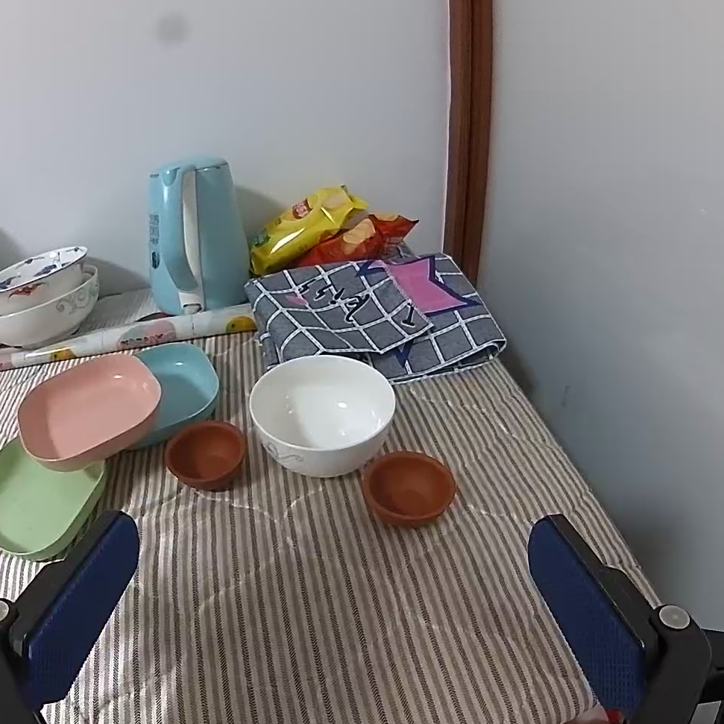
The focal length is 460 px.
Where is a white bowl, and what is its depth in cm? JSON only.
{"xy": [323, 411], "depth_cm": 42.6}
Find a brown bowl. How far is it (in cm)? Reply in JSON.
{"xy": [409, 489], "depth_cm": 36.7}
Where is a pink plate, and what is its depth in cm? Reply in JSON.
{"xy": [95, 408], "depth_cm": 41.3}
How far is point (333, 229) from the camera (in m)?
0.61
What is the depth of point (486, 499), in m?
0.37
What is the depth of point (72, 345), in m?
0.53
